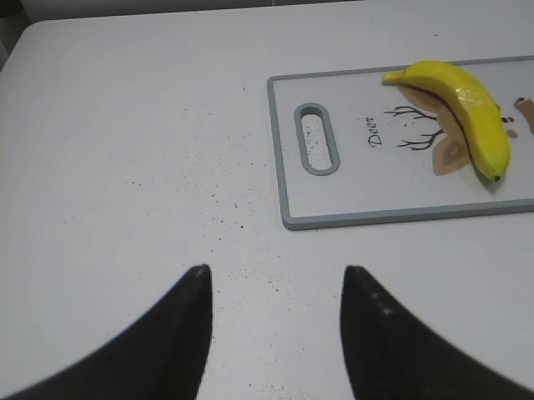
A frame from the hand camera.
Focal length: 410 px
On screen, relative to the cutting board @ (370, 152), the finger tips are lower.
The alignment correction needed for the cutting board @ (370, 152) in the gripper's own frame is 4.1 inches to the right and 1.7 inches down.
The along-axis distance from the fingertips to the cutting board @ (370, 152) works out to 12.7 inches.
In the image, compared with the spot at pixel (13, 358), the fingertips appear higher.
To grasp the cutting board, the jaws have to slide right.
